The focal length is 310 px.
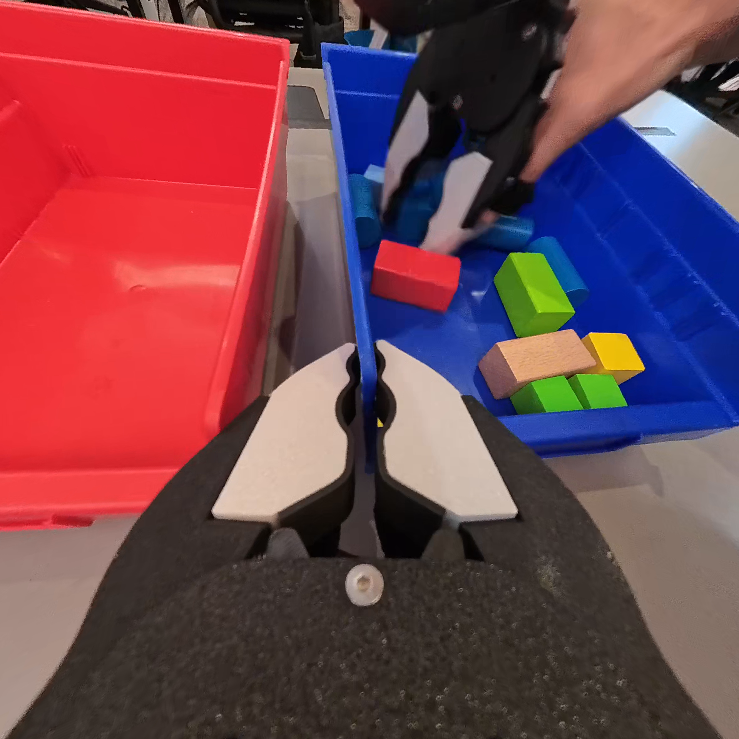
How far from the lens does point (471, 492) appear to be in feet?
0.22

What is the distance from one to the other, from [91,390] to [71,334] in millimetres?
46

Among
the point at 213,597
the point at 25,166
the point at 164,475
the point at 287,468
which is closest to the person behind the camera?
the point at 213,597

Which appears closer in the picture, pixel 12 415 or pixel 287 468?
pixel 287 468

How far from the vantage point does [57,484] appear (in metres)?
0.11

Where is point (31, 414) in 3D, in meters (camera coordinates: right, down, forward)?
(-0.186, 0.025, 0.171)

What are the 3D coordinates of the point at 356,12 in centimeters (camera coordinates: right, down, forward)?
(-12.0, -331.3, 287.4)

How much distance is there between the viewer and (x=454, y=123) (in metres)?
0.22

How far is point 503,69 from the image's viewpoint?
0.523ft

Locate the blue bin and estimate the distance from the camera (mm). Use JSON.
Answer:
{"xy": [659, 208], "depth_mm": 201}

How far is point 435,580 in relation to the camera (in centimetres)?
4.9

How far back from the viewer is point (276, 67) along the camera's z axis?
22.2cm

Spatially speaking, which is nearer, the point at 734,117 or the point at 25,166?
the point at 25,166

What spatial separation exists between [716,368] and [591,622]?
208 millimetres

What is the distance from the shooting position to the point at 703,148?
0.48 metres

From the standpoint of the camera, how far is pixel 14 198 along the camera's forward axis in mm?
222

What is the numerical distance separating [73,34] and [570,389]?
39.0cm

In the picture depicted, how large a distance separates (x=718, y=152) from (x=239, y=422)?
77.4cm
